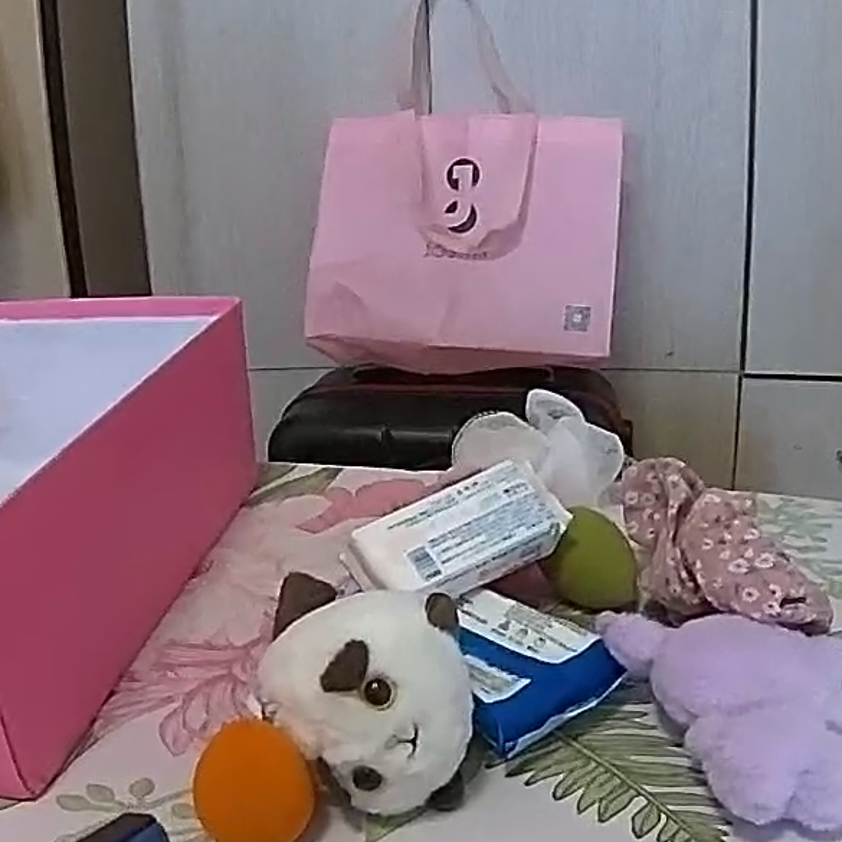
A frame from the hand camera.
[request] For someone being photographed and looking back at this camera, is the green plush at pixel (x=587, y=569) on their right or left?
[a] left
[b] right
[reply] [a]
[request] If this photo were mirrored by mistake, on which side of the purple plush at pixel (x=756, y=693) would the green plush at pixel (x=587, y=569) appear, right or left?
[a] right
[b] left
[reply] [a]
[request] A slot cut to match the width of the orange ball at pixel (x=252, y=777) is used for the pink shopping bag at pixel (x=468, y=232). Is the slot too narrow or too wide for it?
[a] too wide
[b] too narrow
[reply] [b]
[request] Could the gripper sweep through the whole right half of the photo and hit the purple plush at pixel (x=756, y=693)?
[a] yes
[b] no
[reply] [a]
